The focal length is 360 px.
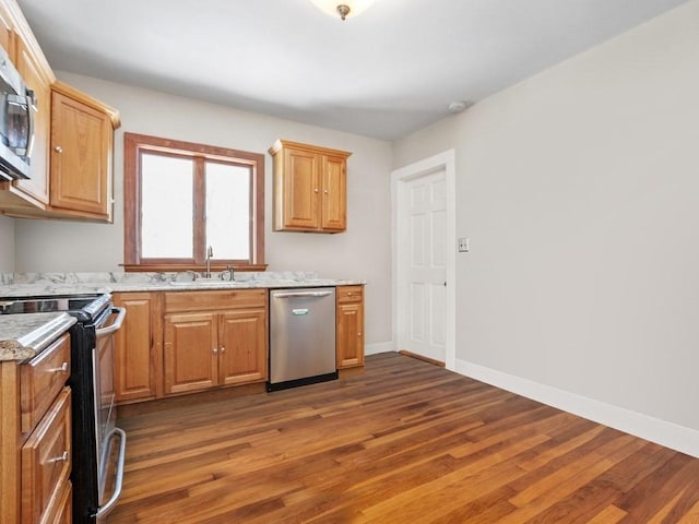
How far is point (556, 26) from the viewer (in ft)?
7.50

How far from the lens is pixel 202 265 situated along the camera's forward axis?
10.8 ft

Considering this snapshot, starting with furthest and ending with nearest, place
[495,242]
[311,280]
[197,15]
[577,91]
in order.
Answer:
[311,280]
[495,242]
[577,91]
[197,15]

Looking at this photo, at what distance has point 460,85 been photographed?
3041 millimetres

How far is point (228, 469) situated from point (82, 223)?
223cm

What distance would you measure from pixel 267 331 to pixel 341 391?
789 millimetres

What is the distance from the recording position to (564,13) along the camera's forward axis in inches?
85.3

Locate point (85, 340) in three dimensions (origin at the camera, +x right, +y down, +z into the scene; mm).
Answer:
(-906, 268, 1253)

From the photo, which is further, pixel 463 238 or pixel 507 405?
pixel 463 238

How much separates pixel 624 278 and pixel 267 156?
10.2ft

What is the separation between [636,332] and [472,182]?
1750mm

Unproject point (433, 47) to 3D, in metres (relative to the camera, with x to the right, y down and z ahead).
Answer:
(0.58, -1.48, 2.52)

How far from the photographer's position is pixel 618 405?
235cm

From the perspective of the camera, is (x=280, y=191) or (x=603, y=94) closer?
(x=603, y=94)

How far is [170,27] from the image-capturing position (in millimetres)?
2312

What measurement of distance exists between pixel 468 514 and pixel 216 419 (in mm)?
1686

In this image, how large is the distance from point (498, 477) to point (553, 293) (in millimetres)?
1496

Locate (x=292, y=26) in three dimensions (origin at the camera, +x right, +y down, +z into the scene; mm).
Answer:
(-364, -1493, 2312)

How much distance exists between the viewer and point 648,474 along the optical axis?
183cm

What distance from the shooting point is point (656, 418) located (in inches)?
85.2

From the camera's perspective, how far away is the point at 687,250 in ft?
6.79

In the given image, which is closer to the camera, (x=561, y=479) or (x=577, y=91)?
(x=561, y=479)

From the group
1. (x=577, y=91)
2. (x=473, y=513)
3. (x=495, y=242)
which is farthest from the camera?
(x=495, y=242)
